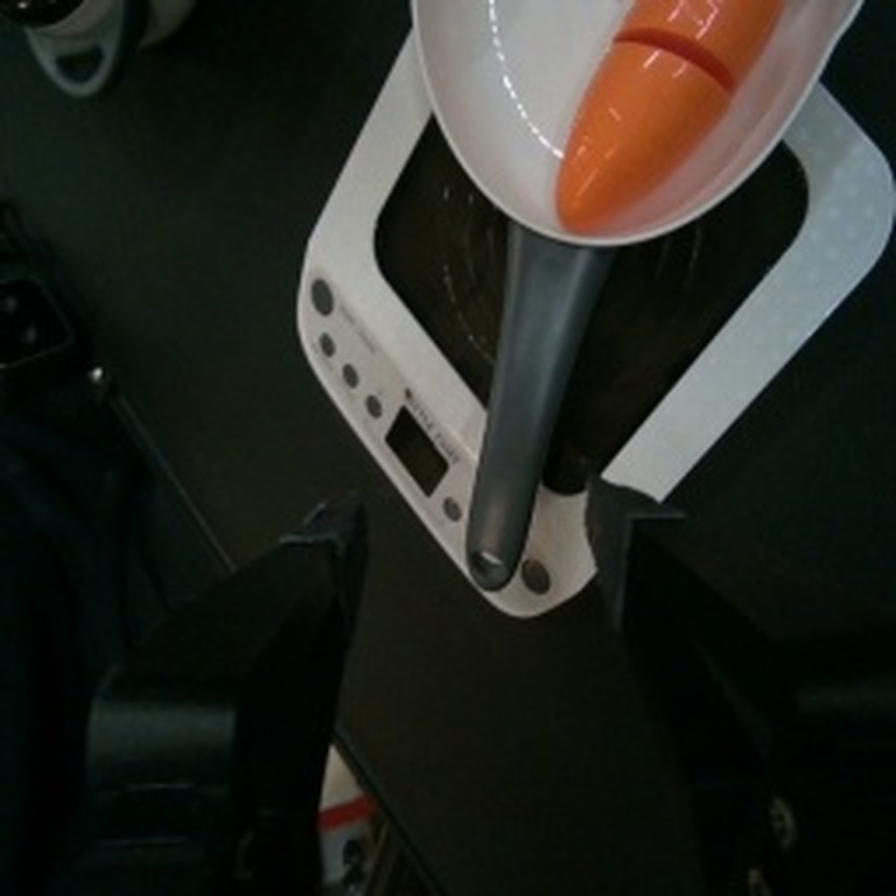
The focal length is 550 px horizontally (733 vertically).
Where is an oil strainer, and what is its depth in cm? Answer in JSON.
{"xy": [526, 89], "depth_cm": 18.6}
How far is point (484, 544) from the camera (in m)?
0.20
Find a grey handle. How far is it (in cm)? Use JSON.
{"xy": [540, 355], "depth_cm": 17.9}
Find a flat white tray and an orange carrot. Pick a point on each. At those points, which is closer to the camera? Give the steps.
Flat white tray: at (379, 334), depth ≈ 23.7 cm
Orange carrot: at (666, 110), depth ≈ 14.8 cm
Depths: 14.8 < 23.7
Answer: orange carrot
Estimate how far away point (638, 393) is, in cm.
20.1
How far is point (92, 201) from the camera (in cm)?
32.2
